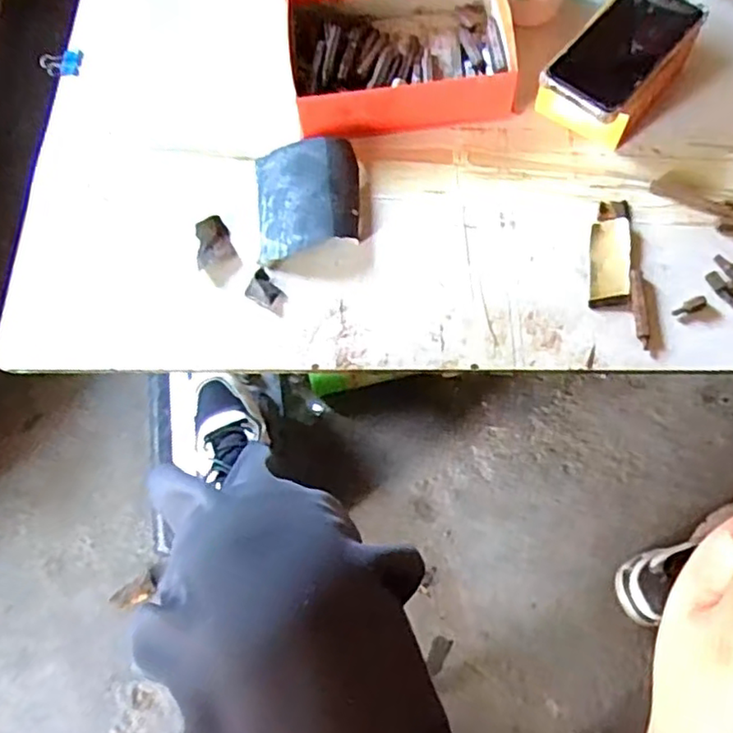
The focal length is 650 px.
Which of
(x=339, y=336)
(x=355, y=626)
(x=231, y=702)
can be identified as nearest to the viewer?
(x=231, y=702)

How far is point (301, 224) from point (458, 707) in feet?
2.138

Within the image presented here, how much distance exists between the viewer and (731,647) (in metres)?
0.163

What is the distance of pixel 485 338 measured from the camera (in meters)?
0.548

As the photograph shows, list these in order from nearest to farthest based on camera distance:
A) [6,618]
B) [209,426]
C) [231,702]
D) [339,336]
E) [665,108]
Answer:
[231,702] → [339,336] → [665,108] → [209,426] → [6,618]

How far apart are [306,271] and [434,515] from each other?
494 mm

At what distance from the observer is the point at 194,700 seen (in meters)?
0.283

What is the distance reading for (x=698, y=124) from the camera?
24.06 inches

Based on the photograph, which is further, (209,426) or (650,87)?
(209,426)

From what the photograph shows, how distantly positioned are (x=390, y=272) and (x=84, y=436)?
669 mm

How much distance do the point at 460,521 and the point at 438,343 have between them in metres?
0.457

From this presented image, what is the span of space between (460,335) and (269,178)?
0.222 meters

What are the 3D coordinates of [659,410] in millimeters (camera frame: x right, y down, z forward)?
(424, 64, 946)

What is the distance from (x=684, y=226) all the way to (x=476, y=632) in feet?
1.894

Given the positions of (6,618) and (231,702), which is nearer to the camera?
(231,702)

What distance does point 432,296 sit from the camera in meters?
0.560

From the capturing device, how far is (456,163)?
608mm

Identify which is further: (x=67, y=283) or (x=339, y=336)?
(x=67, y=283)

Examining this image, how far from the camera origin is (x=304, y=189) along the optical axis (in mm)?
576

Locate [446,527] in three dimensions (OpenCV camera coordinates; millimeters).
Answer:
(114, 228, 929)

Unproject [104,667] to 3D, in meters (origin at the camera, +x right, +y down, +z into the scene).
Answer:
(-0.361, 0.416, 0.902)

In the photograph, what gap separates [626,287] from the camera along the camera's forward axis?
55.0cm

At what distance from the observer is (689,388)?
972 millimetres
